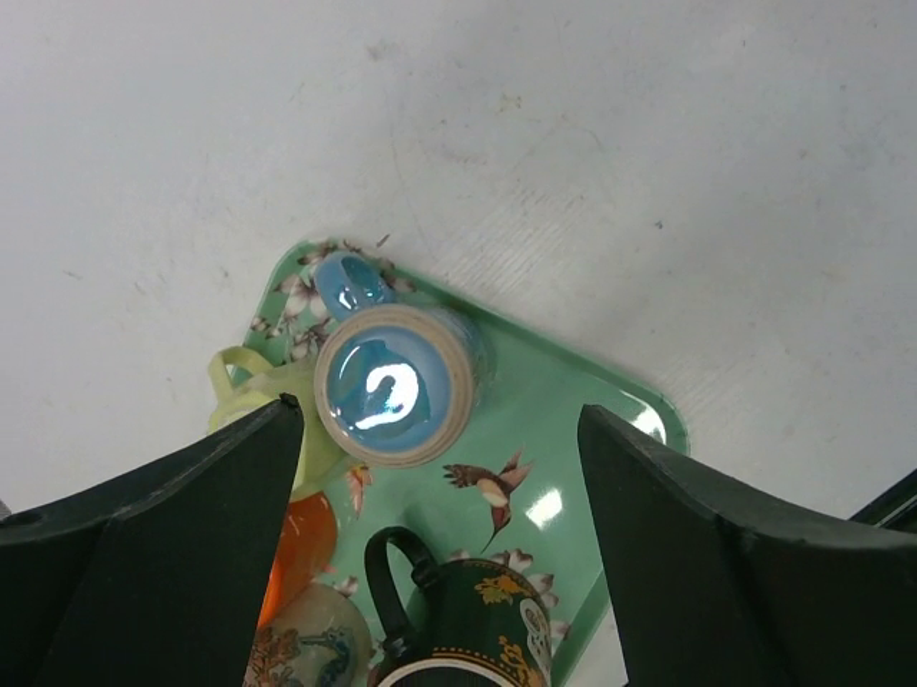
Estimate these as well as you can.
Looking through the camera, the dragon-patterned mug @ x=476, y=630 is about 0.309 metres away.
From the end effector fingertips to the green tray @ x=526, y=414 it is 0.237 metres.
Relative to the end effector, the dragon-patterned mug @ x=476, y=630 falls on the right.
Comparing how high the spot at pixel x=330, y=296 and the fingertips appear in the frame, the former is higher.
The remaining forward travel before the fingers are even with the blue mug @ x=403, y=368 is 0.083 metres.
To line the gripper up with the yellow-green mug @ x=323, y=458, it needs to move 0.068 metres to the left.
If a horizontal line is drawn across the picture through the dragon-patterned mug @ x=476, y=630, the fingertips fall above it.
